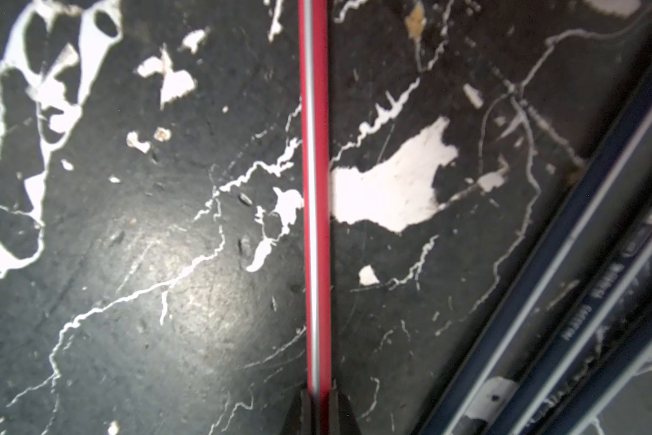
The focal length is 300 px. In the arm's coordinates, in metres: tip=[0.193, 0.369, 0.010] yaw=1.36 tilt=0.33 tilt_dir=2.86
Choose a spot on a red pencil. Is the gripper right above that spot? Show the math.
Red pencil: pixel (316, 198)
Where the gripper would land: (323, 410)
Error right in the image ≈ -0.003 m
Error up in the image ≈ 0.062 m
Image right, in the arm's axes = (cos(yaw), sin(yaw)) = (cos(1.36), sin(1.36)) = (0.209, 0.978)
Image up, in the arm's axes = (-sin(yaw), cos(yaw)) = (-0.978, 0.209)
Move = error right × image right + error up × image up = -0.003 × (0.209, 0.978) + 0.062 × (-0.978, 0.209) = (-0.061, 0.010) m
New position = tip + move = (0.193, 0.369) + (-0.061, 0.010) = (0.132, 0.379) m
Distance to move = √((-0.061)² + 0.010²) = 0.062 m
Lined up (within 0.02 m)? 0.062 ≥ 0.02, so no
